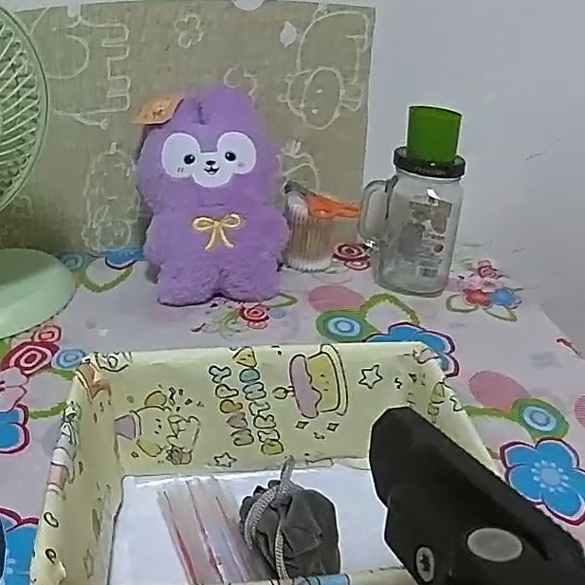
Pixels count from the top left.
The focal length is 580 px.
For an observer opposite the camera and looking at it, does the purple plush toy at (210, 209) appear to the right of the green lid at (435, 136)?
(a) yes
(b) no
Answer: a
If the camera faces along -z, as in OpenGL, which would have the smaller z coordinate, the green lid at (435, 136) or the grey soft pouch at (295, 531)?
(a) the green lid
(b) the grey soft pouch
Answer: a
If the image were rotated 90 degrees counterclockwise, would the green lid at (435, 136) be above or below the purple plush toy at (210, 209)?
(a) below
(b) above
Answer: b
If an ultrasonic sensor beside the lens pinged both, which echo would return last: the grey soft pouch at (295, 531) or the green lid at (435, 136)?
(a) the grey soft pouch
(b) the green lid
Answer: b
